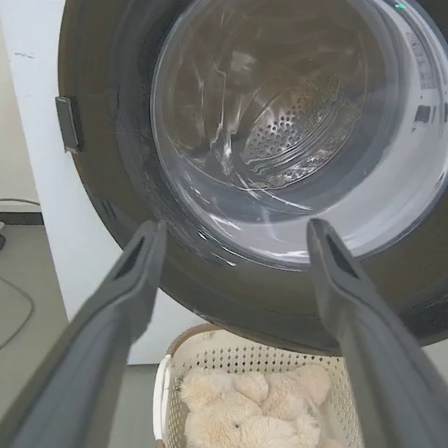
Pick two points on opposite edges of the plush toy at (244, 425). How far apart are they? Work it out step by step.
True size ~ 17.1 cm
Opposite edges: (185, 424), (319, 428)
Apparent size = sqrt((319 - 185)**2 + (428 - 424)**2) = 134 px
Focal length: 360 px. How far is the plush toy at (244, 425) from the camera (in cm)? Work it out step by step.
Depth = focal length * true size / apparent size = 360 * 17.1 / 134 = 45.9 cm
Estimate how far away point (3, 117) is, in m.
0.939
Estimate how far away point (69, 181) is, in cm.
45.9
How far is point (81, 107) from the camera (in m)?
0.387
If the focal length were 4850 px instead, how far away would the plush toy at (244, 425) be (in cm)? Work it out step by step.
Depth = focal length * true size / apparent size = 4850 * 17.1 / 134 = 618.9 cm
